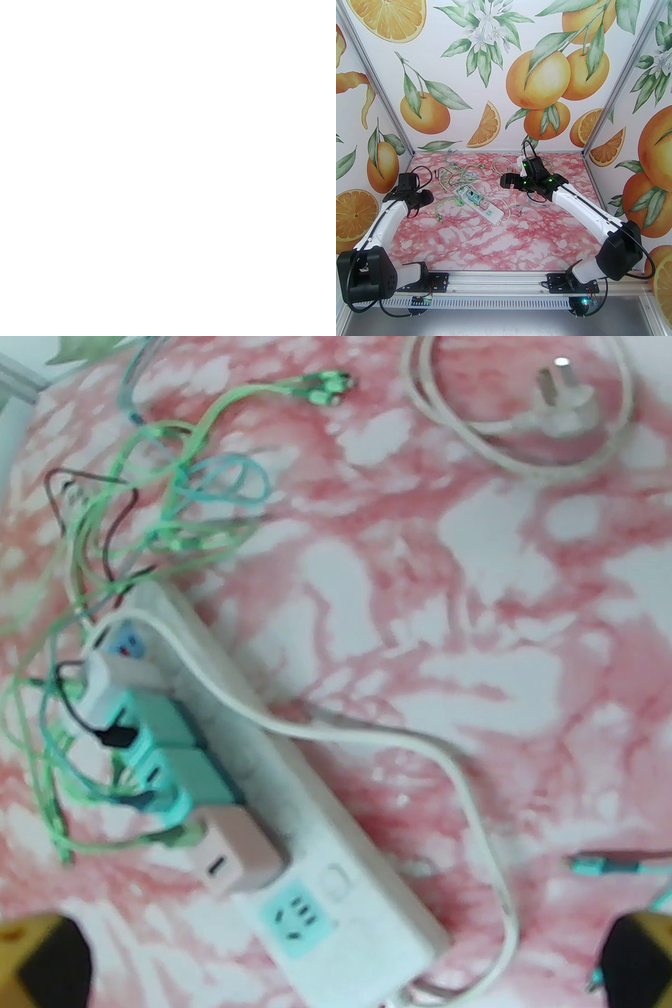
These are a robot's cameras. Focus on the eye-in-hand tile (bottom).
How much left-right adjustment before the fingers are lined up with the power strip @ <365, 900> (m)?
0.006 m to the right.
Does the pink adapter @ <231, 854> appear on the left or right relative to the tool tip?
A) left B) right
A
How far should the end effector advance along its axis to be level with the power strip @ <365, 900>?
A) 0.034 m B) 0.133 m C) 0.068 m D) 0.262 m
B
